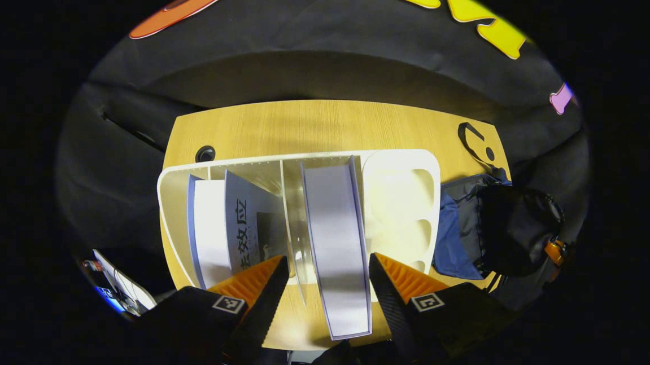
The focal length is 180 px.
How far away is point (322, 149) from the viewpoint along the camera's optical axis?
0.36 meters

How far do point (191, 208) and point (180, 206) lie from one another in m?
0.13

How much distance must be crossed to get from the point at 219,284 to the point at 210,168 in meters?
0.12

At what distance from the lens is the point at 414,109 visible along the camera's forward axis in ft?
1.39

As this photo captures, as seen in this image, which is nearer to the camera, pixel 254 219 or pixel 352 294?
pixel 352 294

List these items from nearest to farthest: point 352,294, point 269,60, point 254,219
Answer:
point 352,294, point 254,219, point 269,60

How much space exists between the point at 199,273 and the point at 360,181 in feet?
0.57

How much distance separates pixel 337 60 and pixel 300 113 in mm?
159

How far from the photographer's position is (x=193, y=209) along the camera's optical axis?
0.10 meters

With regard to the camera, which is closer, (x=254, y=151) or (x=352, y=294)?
(x=352, y=294)

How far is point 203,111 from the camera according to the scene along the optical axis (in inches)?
13.40

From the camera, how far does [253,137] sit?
34.5cm

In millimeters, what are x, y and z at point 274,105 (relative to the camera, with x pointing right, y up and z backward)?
(-117, 201, -369)

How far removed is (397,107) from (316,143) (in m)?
0.26

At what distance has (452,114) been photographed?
43.4 centimetres

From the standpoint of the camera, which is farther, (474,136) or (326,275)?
(474,136)

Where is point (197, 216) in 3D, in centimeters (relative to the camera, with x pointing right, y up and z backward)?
(-8.7, -2.6, -9.7)

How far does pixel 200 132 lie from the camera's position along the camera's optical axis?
1.077 feet

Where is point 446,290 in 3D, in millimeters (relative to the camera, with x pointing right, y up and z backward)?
(63, -65, -60)

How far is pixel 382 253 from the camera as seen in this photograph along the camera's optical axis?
183 millimetres

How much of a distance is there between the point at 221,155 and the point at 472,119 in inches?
30.92

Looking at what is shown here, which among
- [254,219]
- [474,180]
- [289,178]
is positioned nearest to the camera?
[254,219]

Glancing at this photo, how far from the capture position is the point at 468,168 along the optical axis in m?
0.40
